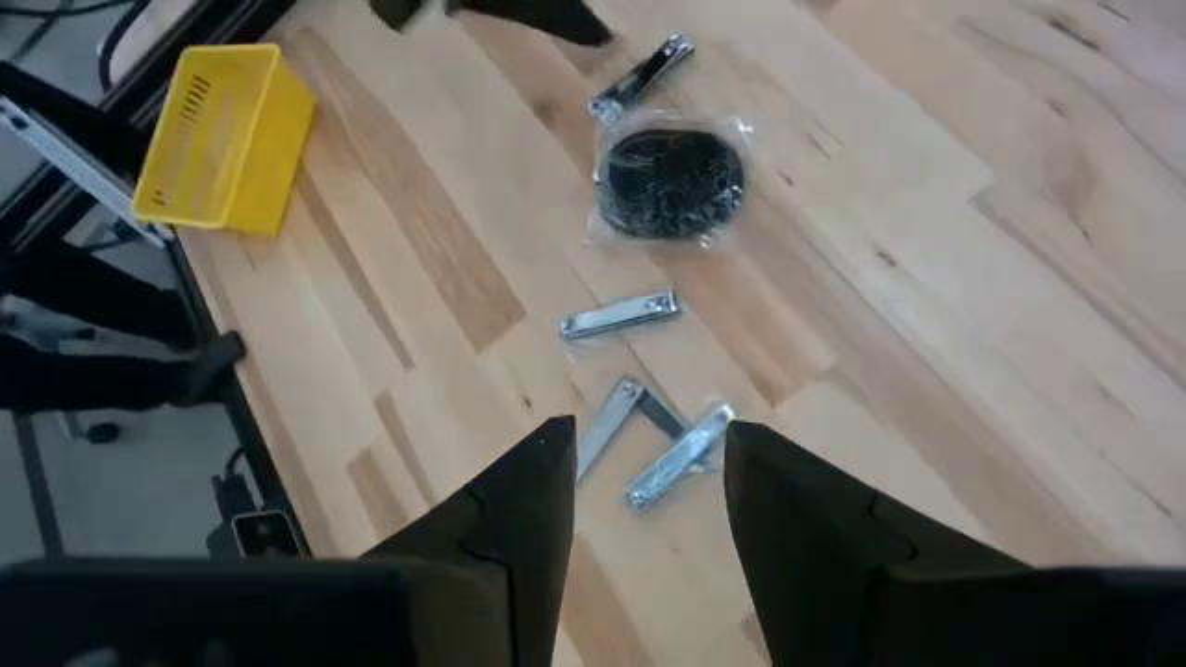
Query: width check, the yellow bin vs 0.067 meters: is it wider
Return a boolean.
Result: true
